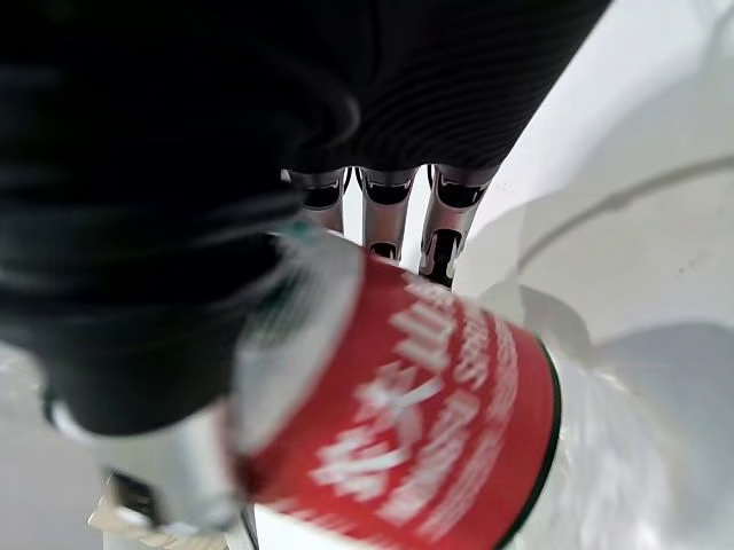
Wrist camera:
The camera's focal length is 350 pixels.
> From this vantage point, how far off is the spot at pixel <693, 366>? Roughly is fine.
The spot at pixel <693, 366> sits about 11 centimeters away.
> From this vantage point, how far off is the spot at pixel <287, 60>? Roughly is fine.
The spot at pixel <287, 60> sits about 4 centimeters away.
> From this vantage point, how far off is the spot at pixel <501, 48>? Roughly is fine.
The spot at pixel <501, 48> sits about 5 centimeters away.
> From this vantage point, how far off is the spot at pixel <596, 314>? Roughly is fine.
The spot at pixel <596, 314> sits about 13 centimeters away.
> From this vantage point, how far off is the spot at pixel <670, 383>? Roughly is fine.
The spot at pixel <670, 383> sits about 11 centimeters away.
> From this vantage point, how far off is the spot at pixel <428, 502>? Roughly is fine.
The spot at pixel <428, 502> sits about 7 centimeters away.
